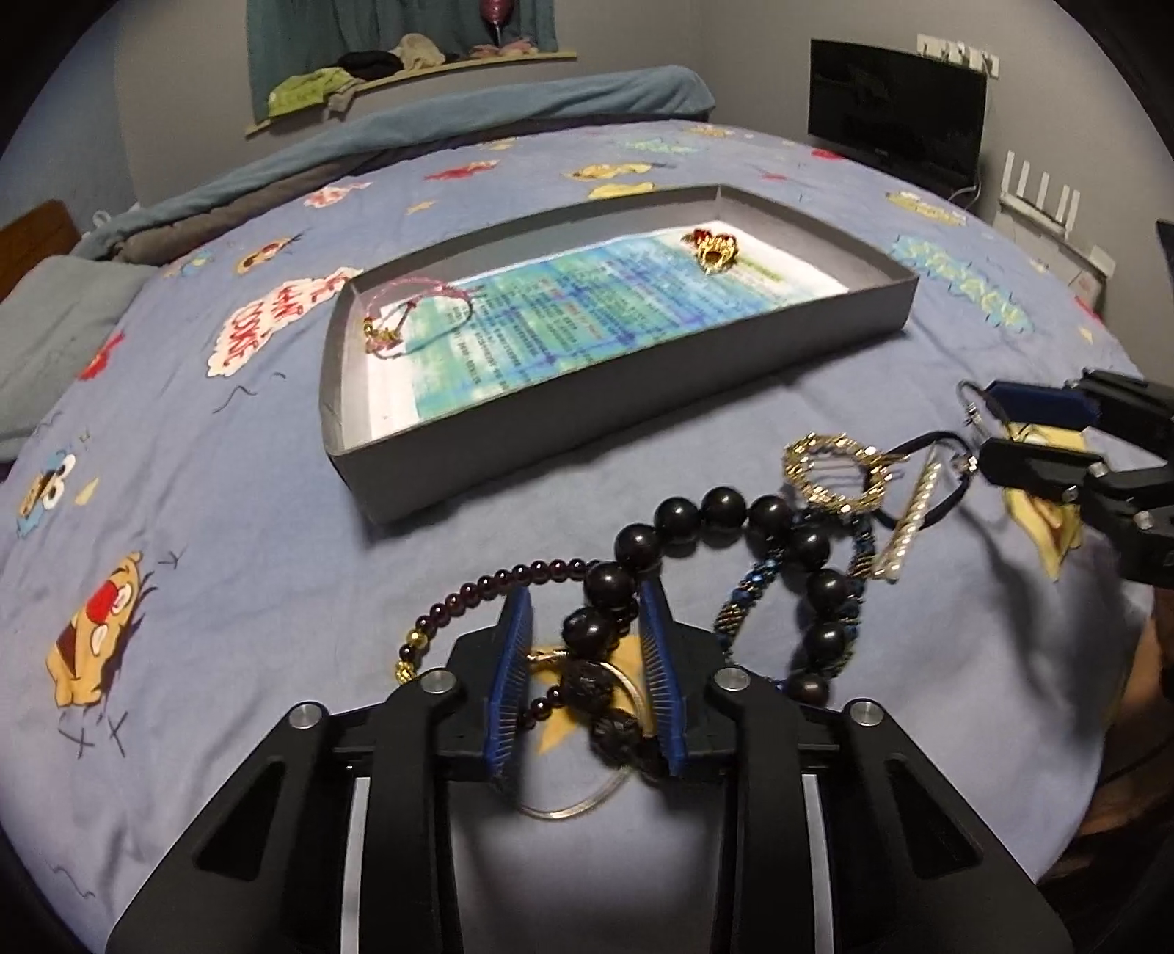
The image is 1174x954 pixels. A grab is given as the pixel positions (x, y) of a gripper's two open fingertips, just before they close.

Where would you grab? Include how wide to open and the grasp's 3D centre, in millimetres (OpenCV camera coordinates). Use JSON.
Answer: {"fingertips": [[513, 578], [695, 627]], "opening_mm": 54, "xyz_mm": [4, 33, 123]}

